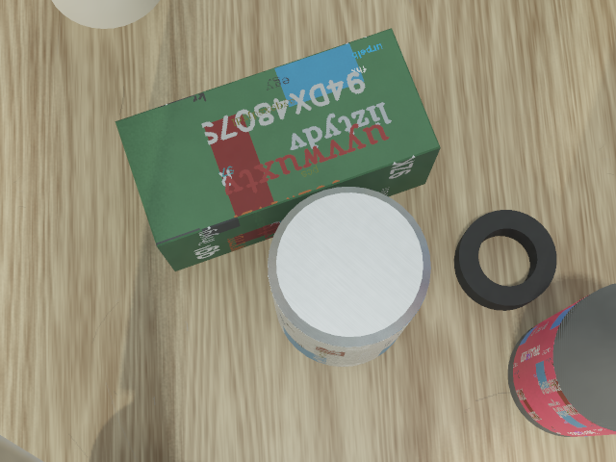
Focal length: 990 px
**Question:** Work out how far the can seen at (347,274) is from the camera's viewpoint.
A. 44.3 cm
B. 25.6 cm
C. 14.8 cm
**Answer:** A. 44.3 cm

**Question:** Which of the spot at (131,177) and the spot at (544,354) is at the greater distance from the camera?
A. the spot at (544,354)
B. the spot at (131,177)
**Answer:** B. the spot at (131,177)

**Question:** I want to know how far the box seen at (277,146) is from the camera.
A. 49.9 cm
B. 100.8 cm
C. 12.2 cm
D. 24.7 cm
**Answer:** A. 49.9 cm

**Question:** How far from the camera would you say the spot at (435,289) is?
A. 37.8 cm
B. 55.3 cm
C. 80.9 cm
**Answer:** B. 55.3 cm

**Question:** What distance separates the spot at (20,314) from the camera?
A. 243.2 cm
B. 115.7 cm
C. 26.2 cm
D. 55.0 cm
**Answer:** D. 55.0 cm

